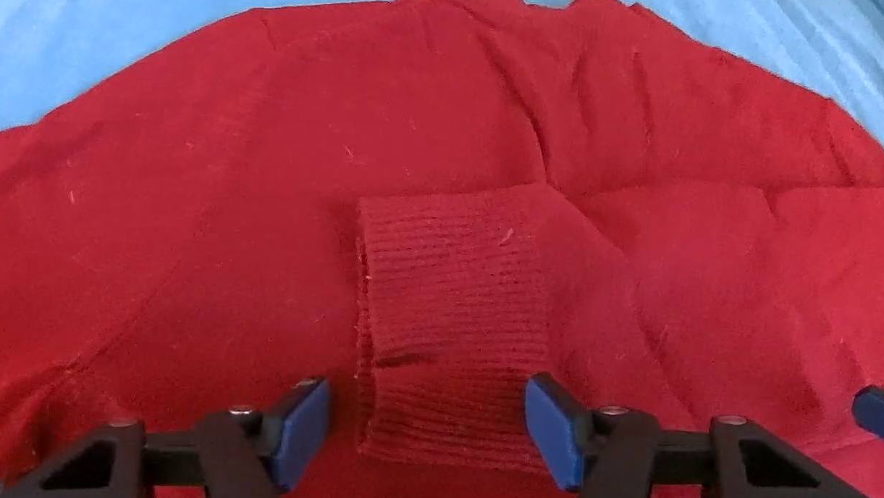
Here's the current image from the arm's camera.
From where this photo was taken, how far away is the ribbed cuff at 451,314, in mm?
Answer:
161mm
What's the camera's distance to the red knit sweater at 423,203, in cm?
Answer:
17.6cm
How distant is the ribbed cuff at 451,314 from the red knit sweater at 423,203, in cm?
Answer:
4.0cm
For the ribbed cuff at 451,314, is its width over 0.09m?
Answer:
No
